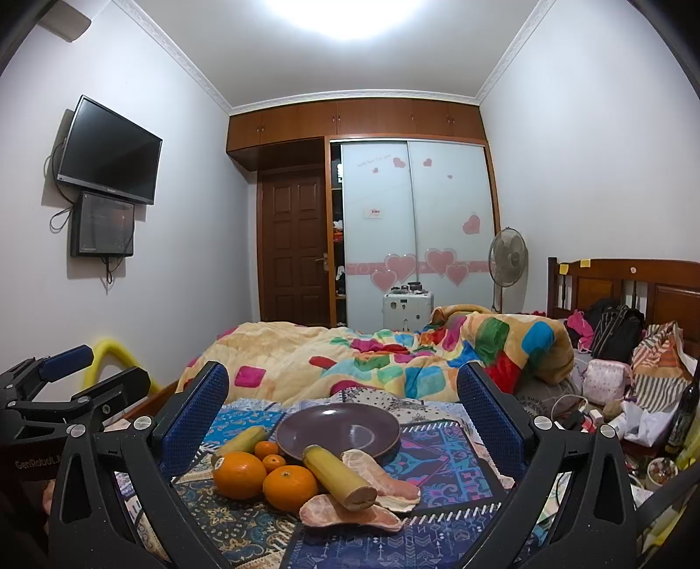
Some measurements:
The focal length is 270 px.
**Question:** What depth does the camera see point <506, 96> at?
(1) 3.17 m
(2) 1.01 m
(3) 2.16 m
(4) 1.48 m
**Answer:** 4

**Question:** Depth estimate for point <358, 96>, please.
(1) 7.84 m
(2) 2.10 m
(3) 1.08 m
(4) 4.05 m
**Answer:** 2

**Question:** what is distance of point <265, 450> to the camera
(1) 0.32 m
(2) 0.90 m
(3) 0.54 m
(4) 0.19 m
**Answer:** 1

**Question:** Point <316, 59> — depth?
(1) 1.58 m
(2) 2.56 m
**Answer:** 1

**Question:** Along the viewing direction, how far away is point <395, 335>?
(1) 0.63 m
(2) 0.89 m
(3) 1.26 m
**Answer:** 3

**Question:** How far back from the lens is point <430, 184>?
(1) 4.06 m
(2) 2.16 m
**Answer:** 2

